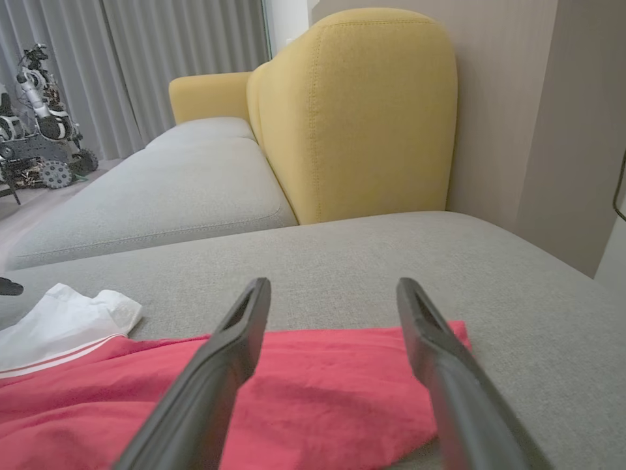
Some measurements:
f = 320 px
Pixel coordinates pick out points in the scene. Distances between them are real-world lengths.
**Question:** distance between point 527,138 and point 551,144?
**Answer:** 41mm

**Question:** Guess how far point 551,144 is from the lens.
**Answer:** 487mm

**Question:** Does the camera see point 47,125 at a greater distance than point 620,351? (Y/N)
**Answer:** Y

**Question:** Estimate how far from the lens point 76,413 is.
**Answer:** 186mm

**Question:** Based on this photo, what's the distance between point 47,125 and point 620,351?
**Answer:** 3253mm

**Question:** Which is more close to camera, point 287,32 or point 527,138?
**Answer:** point 527,138

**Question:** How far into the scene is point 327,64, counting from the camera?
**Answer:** 543mm

